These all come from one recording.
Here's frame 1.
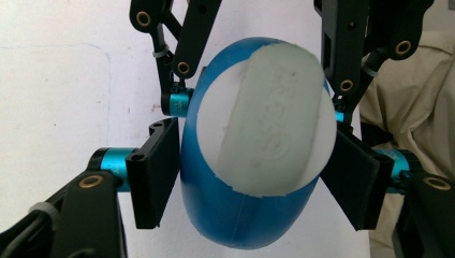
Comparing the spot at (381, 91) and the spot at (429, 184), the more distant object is the spot at (381, 91).
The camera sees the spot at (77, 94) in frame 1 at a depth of 29cm.
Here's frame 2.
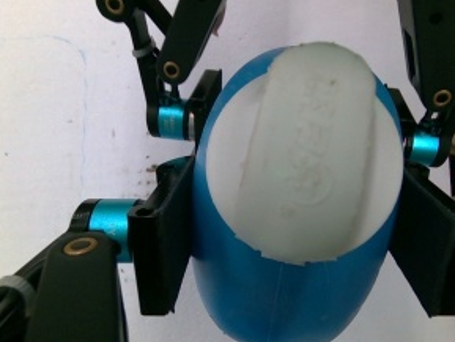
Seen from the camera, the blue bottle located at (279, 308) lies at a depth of 8cm.
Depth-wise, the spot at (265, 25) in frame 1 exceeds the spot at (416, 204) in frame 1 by 23cm.
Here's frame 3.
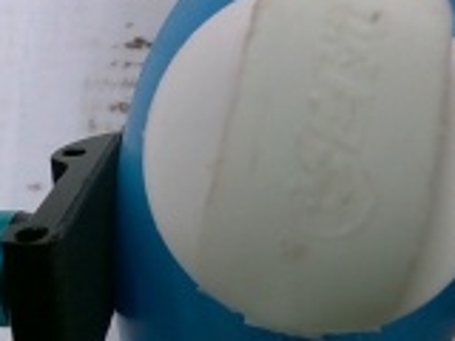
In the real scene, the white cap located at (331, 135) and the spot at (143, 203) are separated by 3cm, point to point.
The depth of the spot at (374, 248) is 7cm.
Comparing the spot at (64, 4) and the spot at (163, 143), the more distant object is the spot at (64, 4).
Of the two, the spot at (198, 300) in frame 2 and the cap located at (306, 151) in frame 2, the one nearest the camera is the cap located at (306, 151) in frame 2.
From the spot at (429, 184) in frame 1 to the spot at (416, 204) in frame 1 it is 1cm.
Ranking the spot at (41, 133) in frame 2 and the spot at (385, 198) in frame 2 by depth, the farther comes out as the spot at (41, 133) in frame 2.
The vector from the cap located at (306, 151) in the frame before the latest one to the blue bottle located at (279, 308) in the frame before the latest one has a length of 4cm.
